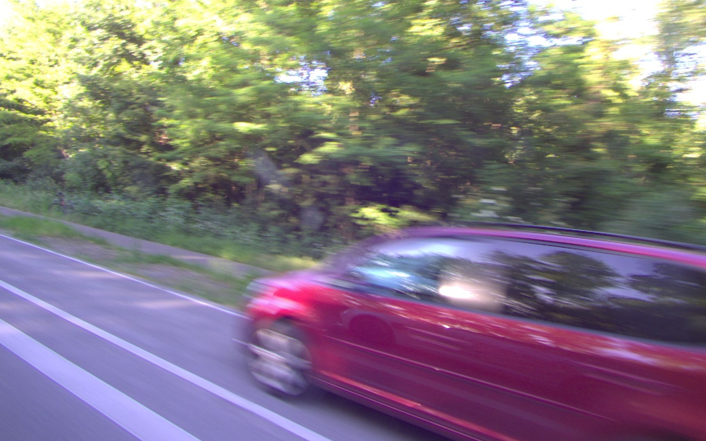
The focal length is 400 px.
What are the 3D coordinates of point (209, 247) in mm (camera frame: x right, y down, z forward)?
(-4472, 807, 12590)

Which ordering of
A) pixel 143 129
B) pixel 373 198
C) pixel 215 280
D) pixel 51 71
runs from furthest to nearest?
pixel 51 71
pixel 143 129
pixel 373 198
pixel 215 280

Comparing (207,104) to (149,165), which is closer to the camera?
(207,104)

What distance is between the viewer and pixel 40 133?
79.1 feet

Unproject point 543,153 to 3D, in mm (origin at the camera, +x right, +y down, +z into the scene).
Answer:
(4900, -1647, 10221)

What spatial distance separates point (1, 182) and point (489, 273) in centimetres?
3272

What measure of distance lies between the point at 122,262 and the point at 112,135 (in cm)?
962

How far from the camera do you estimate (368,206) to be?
1298cm

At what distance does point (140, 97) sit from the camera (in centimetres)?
1700

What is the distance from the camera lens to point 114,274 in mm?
7505

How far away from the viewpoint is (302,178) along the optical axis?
53.5 ft

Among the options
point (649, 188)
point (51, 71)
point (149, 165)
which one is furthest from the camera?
point (51, 71)

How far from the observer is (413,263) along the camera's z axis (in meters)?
4.41

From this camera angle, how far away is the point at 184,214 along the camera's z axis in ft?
47.7

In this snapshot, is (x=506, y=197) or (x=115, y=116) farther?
(x=115, y=116)

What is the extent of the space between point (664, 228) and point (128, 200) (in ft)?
57.5

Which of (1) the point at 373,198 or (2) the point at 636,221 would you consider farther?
(1) the point at 373,198

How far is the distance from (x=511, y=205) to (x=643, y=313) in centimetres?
984

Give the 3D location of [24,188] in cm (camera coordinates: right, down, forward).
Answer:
(-1912, -179, 2365)

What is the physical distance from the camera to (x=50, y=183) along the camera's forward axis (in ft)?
78.0

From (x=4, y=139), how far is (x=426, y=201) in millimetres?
27680

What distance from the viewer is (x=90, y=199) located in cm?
1873

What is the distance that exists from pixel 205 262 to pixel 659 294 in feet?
34.3
